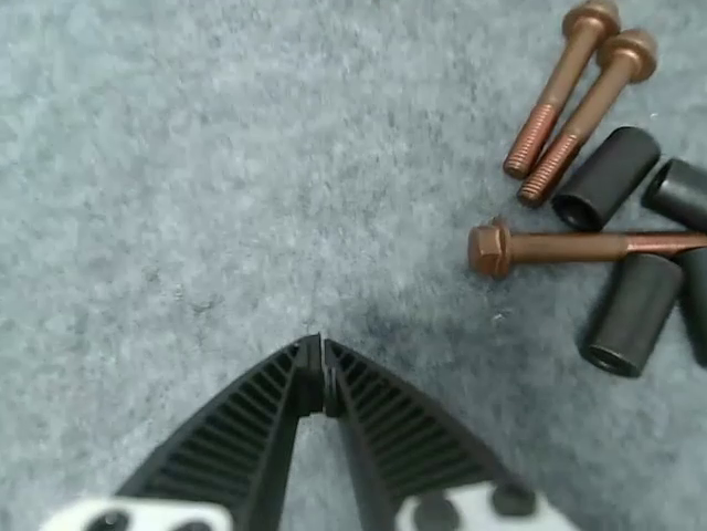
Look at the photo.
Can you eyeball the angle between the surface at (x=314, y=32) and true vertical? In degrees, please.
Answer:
90
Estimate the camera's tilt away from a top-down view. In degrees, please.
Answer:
20
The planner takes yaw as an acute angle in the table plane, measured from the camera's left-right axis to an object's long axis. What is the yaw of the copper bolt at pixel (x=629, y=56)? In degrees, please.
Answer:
58
